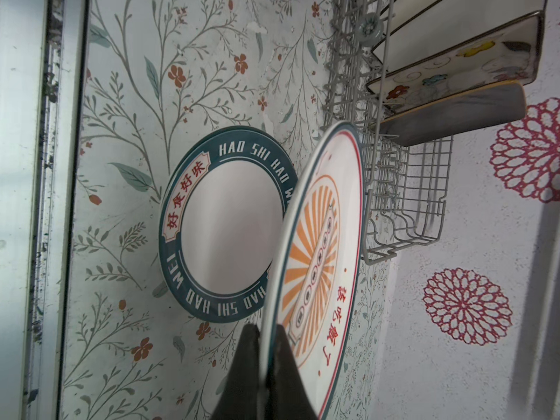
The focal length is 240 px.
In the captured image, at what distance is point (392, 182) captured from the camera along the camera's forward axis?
23.35 inches

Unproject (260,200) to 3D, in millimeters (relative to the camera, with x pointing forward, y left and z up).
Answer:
(274, 24, 10)

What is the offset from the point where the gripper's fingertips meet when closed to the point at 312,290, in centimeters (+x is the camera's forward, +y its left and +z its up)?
(5.9, -2.8, 0.0)

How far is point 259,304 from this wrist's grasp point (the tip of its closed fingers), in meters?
0.183

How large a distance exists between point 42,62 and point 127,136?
2.43 inches

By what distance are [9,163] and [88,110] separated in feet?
0.189

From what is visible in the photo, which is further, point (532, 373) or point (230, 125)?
point (532, 373)

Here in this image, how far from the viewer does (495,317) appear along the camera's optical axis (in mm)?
590

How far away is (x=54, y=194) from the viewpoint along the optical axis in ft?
0.511

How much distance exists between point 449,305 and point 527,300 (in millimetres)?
144

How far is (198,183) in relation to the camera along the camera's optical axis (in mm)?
211

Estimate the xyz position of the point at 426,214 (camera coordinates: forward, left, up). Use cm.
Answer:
(65.9, -38.8, -0.9)

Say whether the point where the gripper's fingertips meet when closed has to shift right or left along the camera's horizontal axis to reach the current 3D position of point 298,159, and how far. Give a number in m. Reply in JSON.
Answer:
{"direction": "right", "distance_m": 0.033}

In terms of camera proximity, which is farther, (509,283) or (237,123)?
(509,283)

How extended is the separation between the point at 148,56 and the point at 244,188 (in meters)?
0.138

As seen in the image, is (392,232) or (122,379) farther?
(392,232)

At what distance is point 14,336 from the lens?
5.93 inches

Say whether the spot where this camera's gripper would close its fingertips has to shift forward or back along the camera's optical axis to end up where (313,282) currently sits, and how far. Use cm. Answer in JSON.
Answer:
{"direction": "forward", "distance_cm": 6.1}

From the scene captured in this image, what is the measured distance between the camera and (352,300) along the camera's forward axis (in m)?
0.233

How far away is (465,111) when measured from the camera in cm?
41.7

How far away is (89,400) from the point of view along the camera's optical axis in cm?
18.8

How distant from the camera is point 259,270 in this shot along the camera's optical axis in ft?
0.923

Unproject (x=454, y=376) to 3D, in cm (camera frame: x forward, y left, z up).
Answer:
(63.8, -43.9, -39.6)

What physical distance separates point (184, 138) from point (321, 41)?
263 millimetres

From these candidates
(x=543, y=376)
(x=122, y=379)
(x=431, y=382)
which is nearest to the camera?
(x=122, y=379)

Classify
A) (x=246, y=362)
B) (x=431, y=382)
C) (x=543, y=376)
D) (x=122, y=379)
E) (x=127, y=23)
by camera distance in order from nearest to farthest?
(x=246, y=362), (x=127, y=23), (x=122, y=379), (x=543, y=376), (x=431, y=382)

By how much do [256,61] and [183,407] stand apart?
37.2 centimetres
